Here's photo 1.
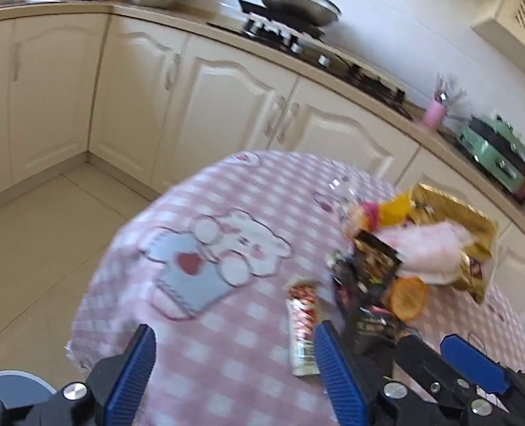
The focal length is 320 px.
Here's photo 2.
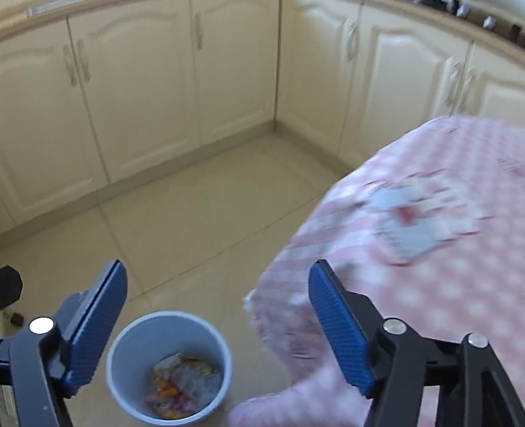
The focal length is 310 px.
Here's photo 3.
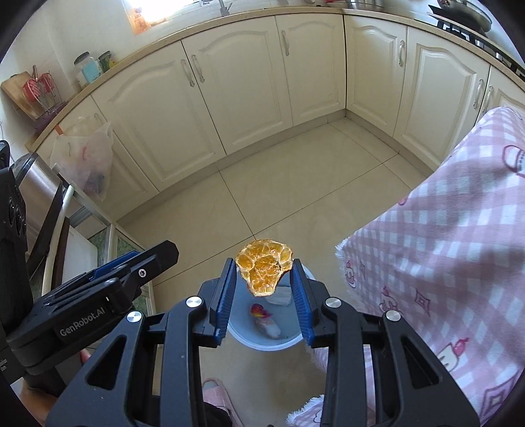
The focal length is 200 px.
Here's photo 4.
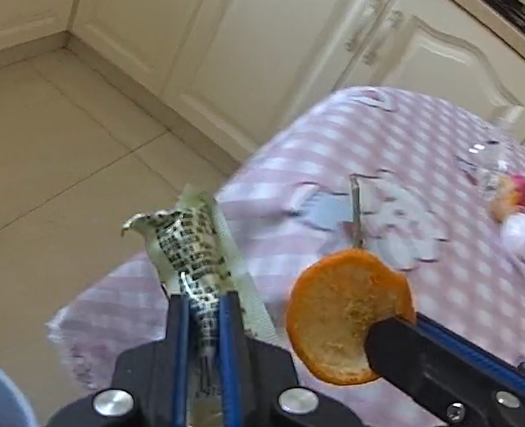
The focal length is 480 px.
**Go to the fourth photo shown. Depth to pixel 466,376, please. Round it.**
4 inches.

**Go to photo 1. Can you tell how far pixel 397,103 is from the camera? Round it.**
42 inches.

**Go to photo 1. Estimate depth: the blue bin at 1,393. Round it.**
15 inches.

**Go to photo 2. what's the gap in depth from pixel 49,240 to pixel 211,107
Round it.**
9 inches.

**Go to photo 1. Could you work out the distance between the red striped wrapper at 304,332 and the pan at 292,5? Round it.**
45 inches.

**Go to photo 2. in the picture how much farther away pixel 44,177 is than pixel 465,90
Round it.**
7 inches.

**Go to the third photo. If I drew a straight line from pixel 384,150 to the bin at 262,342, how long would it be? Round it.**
45 inches.

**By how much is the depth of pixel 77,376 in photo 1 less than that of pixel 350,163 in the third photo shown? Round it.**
13 inches.

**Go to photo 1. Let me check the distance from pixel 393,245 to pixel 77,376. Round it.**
33 inches.

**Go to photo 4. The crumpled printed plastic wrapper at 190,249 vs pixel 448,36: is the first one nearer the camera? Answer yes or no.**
Yes.

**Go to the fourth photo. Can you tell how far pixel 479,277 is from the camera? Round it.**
12 inches.

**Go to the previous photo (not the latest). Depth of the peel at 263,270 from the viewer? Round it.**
5 inches.

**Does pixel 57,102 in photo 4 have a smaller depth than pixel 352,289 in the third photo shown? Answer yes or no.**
No.

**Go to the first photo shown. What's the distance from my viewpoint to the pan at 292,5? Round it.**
38 inches.

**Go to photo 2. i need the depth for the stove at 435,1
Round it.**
32 inches.

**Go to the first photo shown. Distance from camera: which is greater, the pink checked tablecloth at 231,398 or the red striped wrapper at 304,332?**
The red striped wrapper.

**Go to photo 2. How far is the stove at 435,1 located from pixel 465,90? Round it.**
16 inches.

